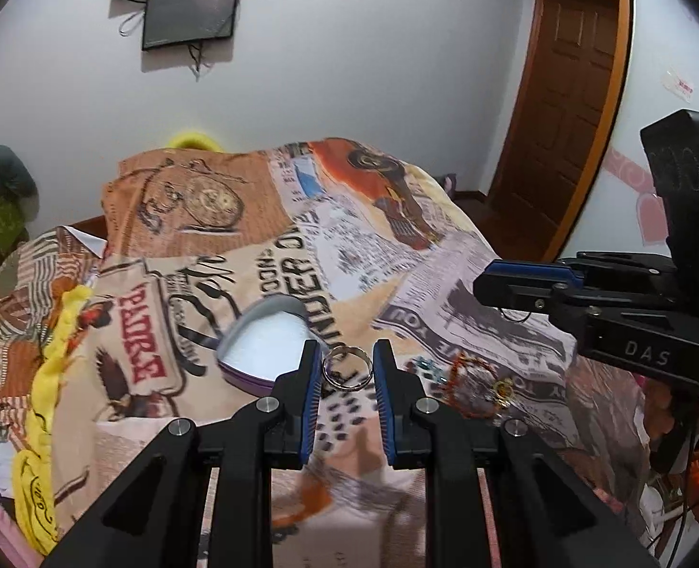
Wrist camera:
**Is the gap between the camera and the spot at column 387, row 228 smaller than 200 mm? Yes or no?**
No.

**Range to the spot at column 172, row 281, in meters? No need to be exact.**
0.32 m.

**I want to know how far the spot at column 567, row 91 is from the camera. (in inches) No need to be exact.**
46 in.

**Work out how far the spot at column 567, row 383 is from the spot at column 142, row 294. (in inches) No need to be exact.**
18 in.

